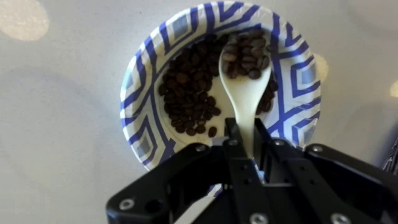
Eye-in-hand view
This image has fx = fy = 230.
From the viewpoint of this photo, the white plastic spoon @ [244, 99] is sixteen centimetres away.
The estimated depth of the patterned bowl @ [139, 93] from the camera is fifteen centimetres.
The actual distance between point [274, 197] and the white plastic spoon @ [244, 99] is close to eight centimetres.
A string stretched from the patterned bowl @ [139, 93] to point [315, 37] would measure fifteen centimetres.
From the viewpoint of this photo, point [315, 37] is nineteen centimetres away.
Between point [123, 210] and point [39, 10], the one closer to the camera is point [123, 210].
